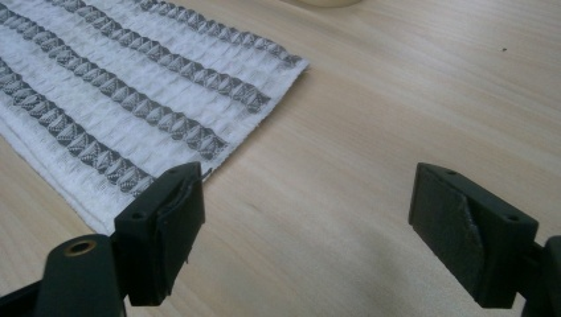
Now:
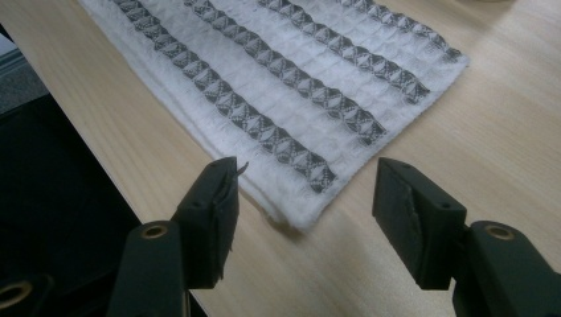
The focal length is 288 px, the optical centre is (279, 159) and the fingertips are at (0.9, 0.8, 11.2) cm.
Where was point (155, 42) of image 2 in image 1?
[15, 98]
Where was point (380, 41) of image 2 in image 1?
[226, 60]
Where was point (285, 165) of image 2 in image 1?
[127, 194]
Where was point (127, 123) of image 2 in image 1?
out of view
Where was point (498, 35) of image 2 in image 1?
[347, 36]
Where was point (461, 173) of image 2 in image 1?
[301, 171]
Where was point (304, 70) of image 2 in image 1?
[155, 100]
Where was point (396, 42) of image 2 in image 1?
[240, 59]
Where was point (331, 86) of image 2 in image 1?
[178, 110]
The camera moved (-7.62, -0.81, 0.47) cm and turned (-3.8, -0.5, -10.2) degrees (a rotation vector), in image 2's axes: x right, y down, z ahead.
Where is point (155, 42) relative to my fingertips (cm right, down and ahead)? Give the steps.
Same point in image 1: (15, 98)
Lens distortion: small
Without the rotation = (15, 98) rotated by (3.8, 0.5, 10.2) degrees = (31, 32)
Disparity in x = 31 − 155 = -124 px
Pixels from centre = 31 − 279 = -248 px
Depth = (focal length × move right − pixels from centre × move ahead) / disparity = (288 × (-7.62) − (-248) × 0.47) / (-124) = (-2194.56 − (-116.56)) / (-124) = -2078 / (-124) = 16.8 cm
Right of the camera = (x − centre x) × depth / focal length = (155 − 279) × 16.8 / 288 = -7.2 cm
Down from the camera = (y − centre y) × depth / focal length = (42 − 159) × 16.8 / 288 = -6.8 cm
From the fingertips = (right, down, depth) − fingertips = (-7.2, -6.8, 16.8) − (0.9, 0.8, 11.2) = (-8.1, -7.6, 5.6) cm
Between the fingers? no
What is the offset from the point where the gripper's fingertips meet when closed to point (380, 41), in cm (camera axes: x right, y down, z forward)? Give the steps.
Same point in image 1: (226, 60)
Lens distortion: small
Without the rotation = (226, 60) rotated by (3.8, 0.5, 10.2) degrees = (248, 30)
Disparity in x = 248 − 380 = -132 px
Pixels from centre = 248 − 279 = -31 px
Depth = (focal length × move right − pixels from centre × move ahead) / disparity = (288 × (-7.62) − (-31) × 0.47) / (-132) = (-2194.56 − (-14.57)) / (-132) = -2179.99 / (-132) = 16.5 cm
Right of the camera = (x − centre x) × depth / focal length = (380 − 279) × 16.5 / 288 = 5.8 cm
Down from the camera = (y − centre y) × depth / focal length = (41 − 159) × 16.5 / 288 = -6.8 cm
From the fingertips = (right, down, depth) − fingertips = (5.8, -6.8, 16.5) − (0.9, 0.8, 11.2) = (4.9, -7.6, 5.3) cm
Between the fingers? no
